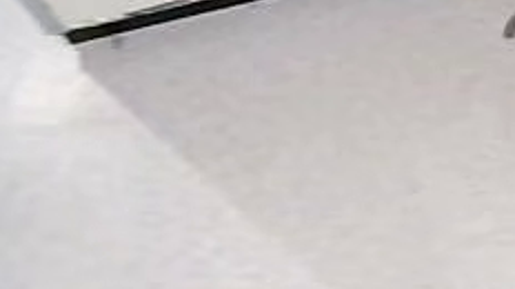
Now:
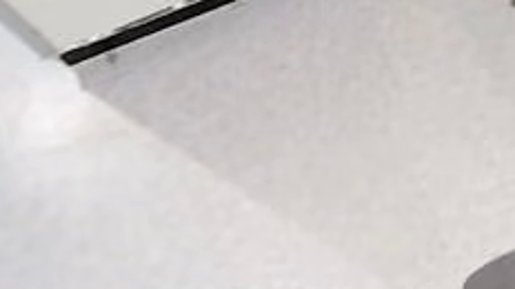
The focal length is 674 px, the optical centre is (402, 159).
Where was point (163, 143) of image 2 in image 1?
[154, 139]
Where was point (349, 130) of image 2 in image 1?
[347, 152]
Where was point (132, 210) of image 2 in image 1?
[111, 203]
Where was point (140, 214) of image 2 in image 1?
[119, 209]
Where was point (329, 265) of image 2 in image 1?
out of view
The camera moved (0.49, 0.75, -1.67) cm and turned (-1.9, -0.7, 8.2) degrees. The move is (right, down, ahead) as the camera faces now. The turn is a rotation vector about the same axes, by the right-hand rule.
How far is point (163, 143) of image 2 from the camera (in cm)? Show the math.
Same point in image 1: (154, 139)
Lens distortion: small
With the camera's turn undone = (154, 139) rotated by (1.9, 0.7, -8.2) degrees = (161, 152)
Parallax in y = 152 - 143 = 9 px, too small to triangulate
Depth ≈ 58.9 cm
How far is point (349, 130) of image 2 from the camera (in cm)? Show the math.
Same point in image 1: (347, 152)
Lens distortion: small
With the camera's turn undone = (347, 152) rotated by (1.9, 0.7, -8.2) degrees = (353, 137)
Parallax in y = 137 - 130 = 7 px, too small to triangulate
Depth ≈ 58.9 cm
